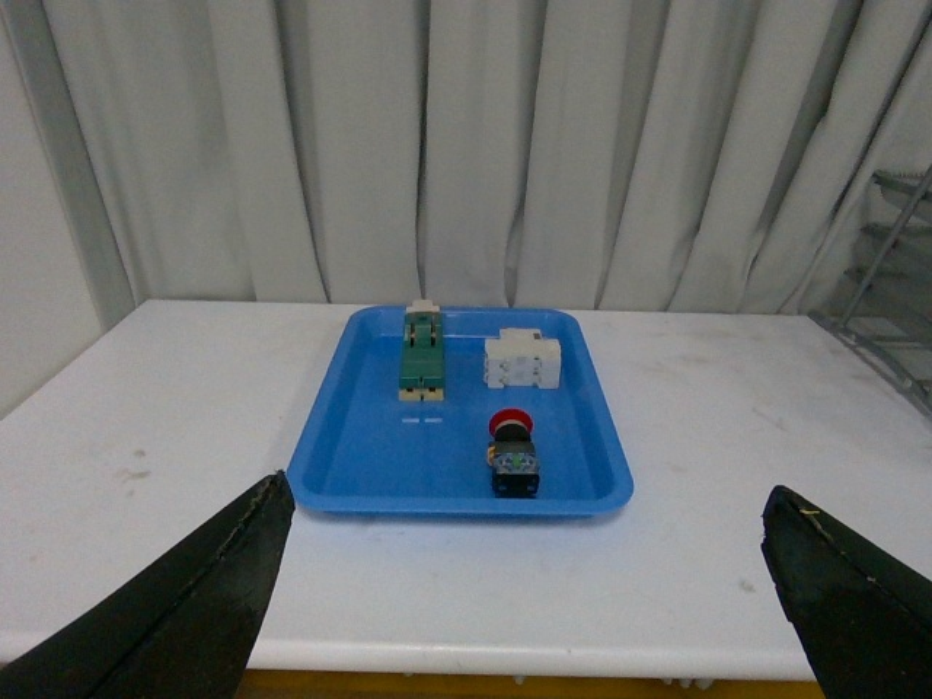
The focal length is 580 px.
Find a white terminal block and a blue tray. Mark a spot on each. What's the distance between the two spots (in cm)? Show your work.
White terminal block: pixel (522, 357), depth: about 57.9 cm
Blue tray: pixel (376, 452), depth: about 50.7 cm
Offset across the image: about 15.7 cm
Depth offset = 57.9 - 50.7 = 7.2 cm
Distance = sqrt(offset across the image^2 + depth offset^2) = sqrt(15.7^2 + 7.2^2) = 17.3 cm
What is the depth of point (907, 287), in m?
0.648
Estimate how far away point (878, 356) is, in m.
0.656
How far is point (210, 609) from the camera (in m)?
0.075
